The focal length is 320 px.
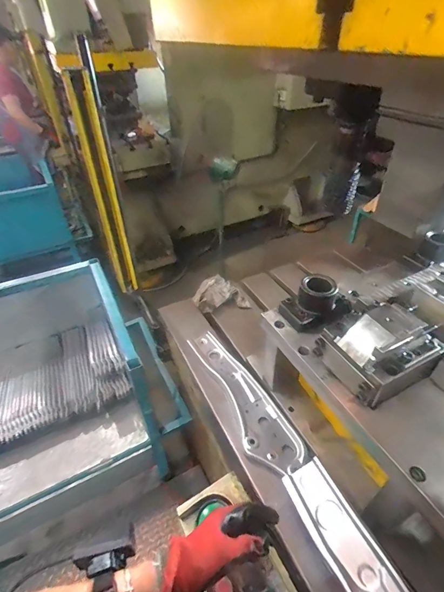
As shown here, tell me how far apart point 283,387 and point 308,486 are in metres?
0.222

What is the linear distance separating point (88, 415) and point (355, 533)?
101.3cm

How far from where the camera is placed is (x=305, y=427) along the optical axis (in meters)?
0.698

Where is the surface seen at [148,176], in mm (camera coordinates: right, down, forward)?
(-601, -979, 2647)

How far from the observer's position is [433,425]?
50.7 cm

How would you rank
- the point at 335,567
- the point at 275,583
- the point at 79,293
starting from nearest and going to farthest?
the point at 335,567 → the point at 275,583 → the point at 79,293

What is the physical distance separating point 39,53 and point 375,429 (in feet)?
7.684

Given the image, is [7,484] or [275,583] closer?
[275,583]

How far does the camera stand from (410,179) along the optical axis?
0.323 m

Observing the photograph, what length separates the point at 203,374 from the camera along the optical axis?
0.818m

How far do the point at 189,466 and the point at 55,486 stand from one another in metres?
0.544

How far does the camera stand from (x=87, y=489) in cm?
109.4

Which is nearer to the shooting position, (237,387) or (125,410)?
(237,387)

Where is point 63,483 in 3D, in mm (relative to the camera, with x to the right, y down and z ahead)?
(-508, 600, 1033)

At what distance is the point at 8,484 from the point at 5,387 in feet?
1.067

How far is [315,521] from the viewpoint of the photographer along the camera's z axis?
0.515 m

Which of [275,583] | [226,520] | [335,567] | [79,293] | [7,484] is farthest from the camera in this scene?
[79,293]

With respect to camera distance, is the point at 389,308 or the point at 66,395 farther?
the point at 66,395

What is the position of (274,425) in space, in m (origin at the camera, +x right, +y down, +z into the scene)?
(0.118, 0.291, 0.723)

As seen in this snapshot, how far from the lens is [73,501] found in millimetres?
1101

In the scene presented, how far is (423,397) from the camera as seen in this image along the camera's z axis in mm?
529

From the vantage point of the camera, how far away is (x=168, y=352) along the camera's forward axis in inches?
41.10

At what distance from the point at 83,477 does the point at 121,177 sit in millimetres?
2077
